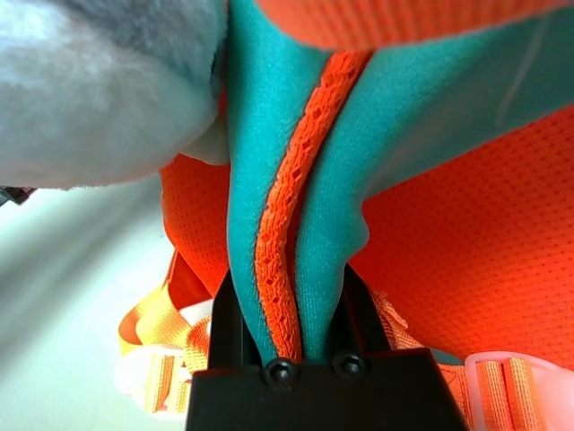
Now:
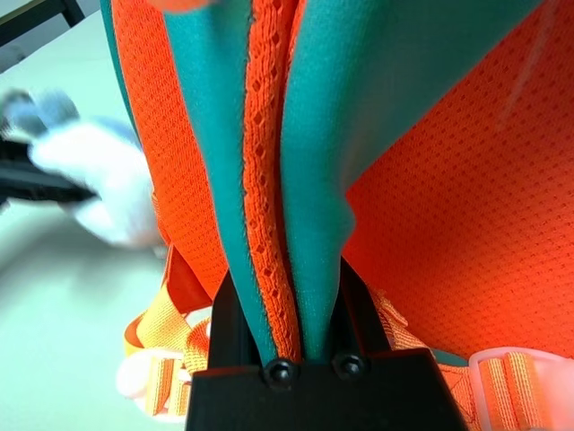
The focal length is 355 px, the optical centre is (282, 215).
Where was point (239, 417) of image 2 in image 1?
on the gripper
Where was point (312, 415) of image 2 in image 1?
on the gripper
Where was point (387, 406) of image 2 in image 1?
on the gripper
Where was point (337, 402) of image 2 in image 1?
on the gripper
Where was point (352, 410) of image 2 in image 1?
on the gripper
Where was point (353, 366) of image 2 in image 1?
on the gripper
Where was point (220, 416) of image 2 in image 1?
on the gripper
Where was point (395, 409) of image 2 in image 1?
on the gripper
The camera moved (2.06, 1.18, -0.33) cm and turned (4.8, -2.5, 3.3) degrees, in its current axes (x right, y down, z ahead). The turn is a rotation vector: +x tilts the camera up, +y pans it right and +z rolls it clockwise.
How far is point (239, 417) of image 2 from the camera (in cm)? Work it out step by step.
Match in image 1: it moves with the camera, so can't triangulate
Estimated depth ≈ 6.7 cm
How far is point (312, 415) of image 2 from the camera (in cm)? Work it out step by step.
Match in image 1: it moves with the camera, so can't triangulate
Estimated depth ≈ 6.7 cm
